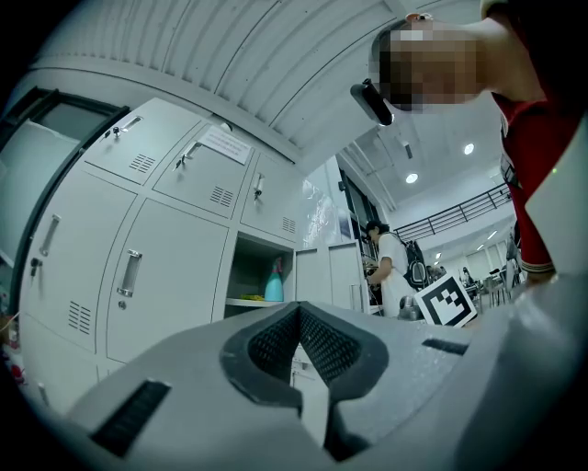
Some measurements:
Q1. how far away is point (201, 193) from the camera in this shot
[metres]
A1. I'd say 0.387 metres.

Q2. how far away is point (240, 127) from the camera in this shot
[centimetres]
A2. It's about 124.1 centimetres away.

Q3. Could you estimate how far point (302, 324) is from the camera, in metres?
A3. It's 0.097 metres away.

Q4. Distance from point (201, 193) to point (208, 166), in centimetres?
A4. That's roughly 12.5 centimetres.

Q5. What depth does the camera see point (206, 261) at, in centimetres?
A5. Close to 34.1 centimetres.

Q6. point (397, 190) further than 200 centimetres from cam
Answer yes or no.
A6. Yes

